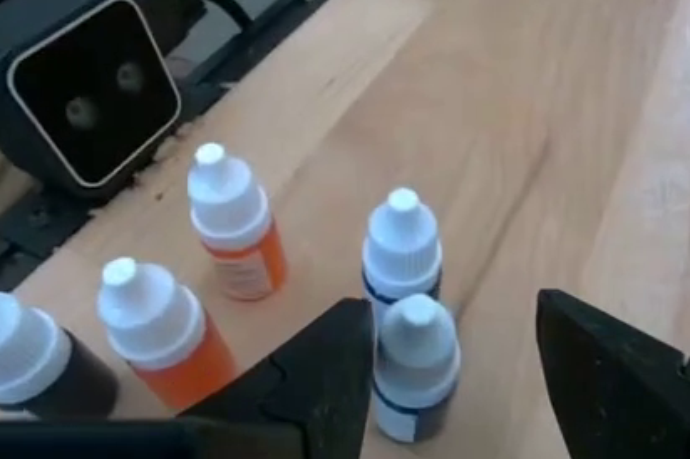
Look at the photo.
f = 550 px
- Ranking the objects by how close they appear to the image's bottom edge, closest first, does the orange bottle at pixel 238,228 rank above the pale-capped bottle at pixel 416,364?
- no
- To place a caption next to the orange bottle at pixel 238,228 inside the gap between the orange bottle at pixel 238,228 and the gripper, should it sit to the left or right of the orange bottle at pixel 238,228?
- right
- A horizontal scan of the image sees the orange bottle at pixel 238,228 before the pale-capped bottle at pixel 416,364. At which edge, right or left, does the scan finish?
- right
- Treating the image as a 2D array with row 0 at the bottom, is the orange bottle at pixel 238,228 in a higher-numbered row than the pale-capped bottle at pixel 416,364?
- yes
